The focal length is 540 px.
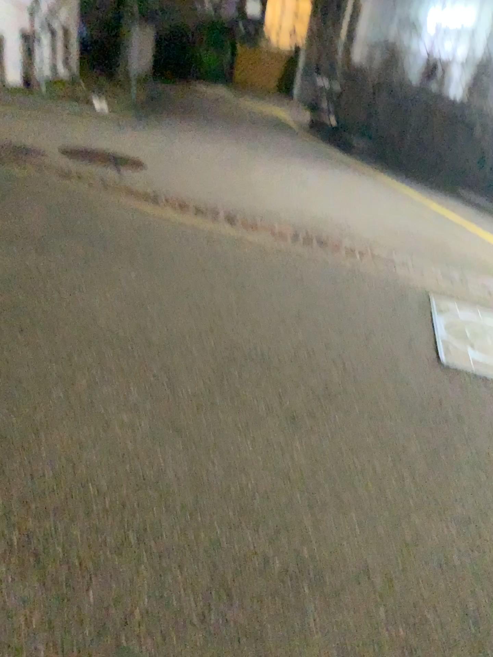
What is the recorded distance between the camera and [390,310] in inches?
163

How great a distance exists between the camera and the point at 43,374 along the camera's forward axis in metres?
2.61

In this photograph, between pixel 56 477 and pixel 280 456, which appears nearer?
pixel 56 477

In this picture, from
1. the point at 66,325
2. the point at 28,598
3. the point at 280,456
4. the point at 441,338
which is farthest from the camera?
the point at 441,338

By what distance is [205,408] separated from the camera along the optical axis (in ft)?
8.64

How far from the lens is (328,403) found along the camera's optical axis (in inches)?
113

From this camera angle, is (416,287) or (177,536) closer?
(177,536)

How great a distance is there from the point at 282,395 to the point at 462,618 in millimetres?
1308

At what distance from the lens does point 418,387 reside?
3.19 meters

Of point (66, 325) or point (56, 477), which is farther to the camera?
point (66, 325)

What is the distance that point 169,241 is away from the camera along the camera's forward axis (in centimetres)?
461

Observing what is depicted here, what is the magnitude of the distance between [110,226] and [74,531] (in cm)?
324

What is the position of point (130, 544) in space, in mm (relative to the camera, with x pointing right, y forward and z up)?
(-390, 1853, -758)

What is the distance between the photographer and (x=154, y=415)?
8.20 ft

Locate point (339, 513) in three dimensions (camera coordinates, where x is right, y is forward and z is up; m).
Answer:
(0.37, 2.17, -0.77)

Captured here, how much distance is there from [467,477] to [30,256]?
3054 mm

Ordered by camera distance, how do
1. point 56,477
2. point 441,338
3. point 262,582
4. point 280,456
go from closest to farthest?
point 262,582 < point 56,477 < point 280,456 < point 441,338

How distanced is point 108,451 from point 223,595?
0.77m

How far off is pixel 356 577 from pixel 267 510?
1.32 feet

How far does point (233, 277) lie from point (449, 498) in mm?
2327

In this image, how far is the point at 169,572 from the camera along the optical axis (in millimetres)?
1784

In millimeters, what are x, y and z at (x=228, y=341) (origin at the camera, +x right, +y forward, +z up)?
(-102, 3262, -120)

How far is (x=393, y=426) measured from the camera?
2795 mm
